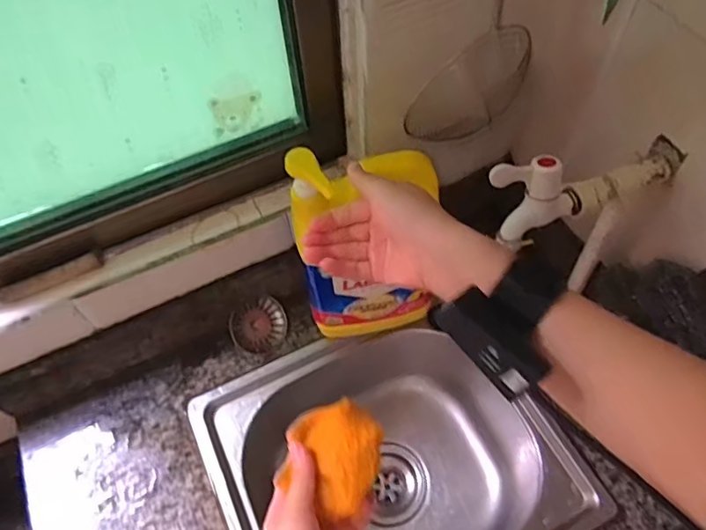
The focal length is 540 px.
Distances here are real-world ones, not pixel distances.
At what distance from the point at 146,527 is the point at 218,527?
0.081 meters

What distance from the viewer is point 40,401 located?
648 millimetres

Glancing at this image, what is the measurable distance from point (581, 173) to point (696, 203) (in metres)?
0.140

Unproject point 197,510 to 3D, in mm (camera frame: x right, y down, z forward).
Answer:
(-173, 273, 601)

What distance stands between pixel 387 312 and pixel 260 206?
199mm

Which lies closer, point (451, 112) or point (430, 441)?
point (451, 112)

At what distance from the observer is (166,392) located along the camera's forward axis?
2.224ft

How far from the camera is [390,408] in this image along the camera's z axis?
0.827m

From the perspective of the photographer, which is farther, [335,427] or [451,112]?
[451,112]

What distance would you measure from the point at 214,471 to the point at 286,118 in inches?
16.46

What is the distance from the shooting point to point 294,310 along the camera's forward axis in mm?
732

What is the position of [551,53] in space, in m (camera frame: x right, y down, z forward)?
(0.217, -0.231, 0.589)

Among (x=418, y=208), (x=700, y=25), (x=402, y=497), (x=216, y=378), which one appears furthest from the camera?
(x=402, y=497)

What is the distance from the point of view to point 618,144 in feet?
1.847

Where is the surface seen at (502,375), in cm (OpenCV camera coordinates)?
(8.9, 6.6, 32.2)

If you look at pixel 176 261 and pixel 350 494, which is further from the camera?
pixel 176 261

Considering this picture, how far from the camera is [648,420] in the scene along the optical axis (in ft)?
1.049

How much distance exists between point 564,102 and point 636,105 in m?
0.095

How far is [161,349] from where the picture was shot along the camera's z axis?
26.80 inches

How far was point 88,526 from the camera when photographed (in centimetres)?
59.4

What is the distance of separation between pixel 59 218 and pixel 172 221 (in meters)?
0.117

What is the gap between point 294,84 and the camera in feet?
1.981

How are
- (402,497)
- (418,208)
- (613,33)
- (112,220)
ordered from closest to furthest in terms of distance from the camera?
1. (418,208)
2. (613,33)
3. (112,220)
4. (402,497)
